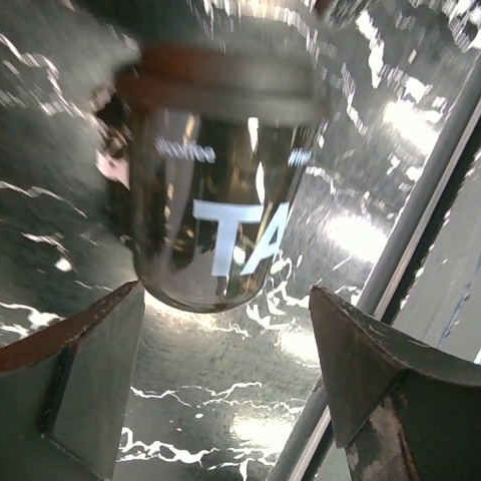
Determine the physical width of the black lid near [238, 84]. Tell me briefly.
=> Around 2.2 cm across.
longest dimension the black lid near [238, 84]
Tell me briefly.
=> 6.4 cm end to end.
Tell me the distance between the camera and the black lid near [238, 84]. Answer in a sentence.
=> It's about 12.8 cm away.
